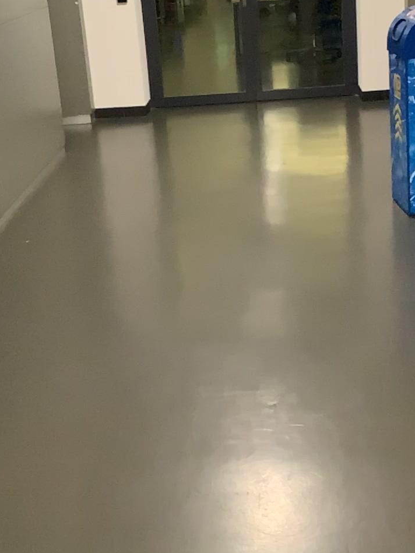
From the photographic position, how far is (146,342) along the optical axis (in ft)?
12.1

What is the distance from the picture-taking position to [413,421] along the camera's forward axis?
297 centimetres

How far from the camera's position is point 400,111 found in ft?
15.8

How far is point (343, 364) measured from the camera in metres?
3.38

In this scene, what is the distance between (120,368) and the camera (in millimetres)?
3494

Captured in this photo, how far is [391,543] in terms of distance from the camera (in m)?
2.43

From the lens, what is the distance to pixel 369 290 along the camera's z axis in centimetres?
399

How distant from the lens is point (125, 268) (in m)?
4.46

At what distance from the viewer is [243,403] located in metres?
3.18
